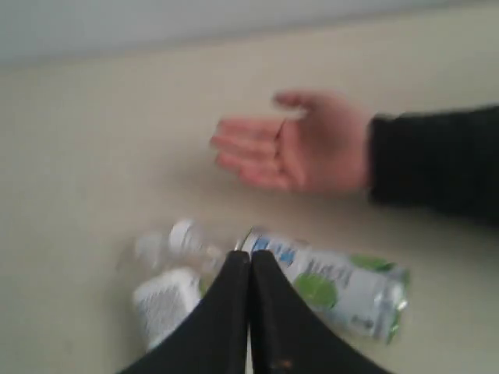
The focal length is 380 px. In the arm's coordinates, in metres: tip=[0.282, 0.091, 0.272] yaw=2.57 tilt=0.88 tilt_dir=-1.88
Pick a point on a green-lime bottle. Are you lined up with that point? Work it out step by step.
Green-lime bottle: pixel (335, 284)
Going straight down, the gripper lands at: (332, 345)
Gap right in the image ≈ 0.012 m
Gap up in the image ≈ 0.044 m
Image right, in the arm's axes = (cos(yaw), sin(yaw)) = (cos(2.57), sin(2.57)) = (-0.841, 0.541)
Image up, in the arm's axes = (-sin(yaw), cos(yaw)) = (-0.541, -0.841)
Move = gap right × image right + gap up × image up = 0.012 × (-0.841, 0.541) + 0.044 × (-0.541, -0.841) = (-0.034, -0.031) m
Goal = tip + move = (0.282, 0.091) + (-0.034, -0.031) = (0.248, 0.060) m
Distance to move = √((-0.034)² + (-0.031)²) = 0.046 m
Lined up (within 0.02 m)? 0.046 ≥ 0.02, so no
